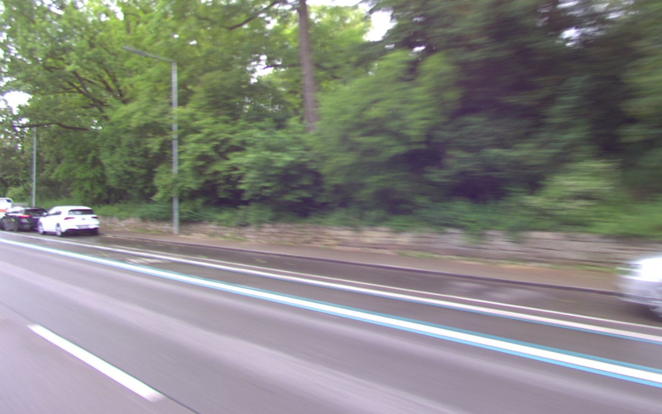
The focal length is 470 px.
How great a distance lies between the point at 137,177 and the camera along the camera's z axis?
2679cm

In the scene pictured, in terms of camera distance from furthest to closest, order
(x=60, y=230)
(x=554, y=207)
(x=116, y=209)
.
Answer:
(x=116, y=209) > (x=60, y=230) > (x=554, y=207)

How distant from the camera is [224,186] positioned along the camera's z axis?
20642 millimetres

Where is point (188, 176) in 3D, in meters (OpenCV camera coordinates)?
(-6.60, -1.37, 22.67)

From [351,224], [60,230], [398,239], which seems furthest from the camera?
[60,230]

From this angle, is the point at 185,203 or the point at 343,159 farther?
the point at 185,203

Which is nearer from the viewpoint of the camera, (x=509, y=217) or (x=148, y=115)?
(x=509, y=217)

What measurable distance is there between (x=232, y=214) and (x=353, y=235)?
752 centimetres

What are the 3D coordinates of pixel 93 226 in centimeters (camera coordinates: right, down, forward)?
(-1175, 93, 2461)

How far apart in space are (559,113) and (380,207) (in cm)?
598

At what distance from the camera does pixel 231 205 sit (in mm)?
23760

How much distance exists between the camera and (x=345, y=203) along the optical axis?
1923cm

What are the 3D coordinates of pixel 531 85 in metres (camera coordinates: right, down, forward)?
(6.10, -3.57, 13.90)

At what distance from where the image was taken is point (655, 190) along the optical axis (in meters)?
11.8

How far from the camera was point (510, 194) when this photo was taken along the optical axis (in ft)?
42.0

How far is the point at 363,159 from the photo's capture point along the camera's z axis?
1405 cm

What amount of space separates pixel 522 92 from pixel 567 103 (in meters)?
2.33

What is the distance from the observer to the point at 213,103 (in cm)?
2272

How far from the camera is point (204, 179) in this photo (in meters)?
20.7

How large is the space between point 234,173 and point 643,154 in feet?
50.0

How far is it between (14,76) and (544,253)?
30.2 meters

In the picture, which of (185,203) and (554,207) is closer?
(554,207)

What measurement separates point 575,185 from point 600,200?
63 centimetres
